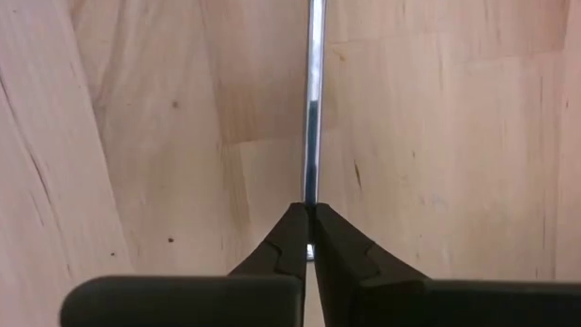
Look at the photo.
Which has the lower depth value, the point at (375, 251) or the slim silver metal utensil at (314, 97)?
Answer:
the point at (375, 251)
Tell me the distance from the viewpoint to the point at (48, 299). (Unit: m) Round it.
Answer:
0.11 m
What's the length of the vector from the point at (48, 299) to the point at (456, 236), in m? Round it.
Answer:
0.16 m
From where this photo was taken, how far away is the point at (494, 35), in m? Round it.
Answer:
0.11 m
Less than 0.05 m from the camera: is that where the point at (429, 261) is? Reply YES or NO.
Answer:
NO
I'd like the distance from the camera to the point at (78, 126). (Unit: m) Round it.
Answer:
0.10 m
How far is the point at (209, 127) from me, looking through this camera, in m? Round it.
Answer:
0.10 m
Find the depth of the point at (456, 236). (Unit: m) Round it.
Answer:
0.12 m
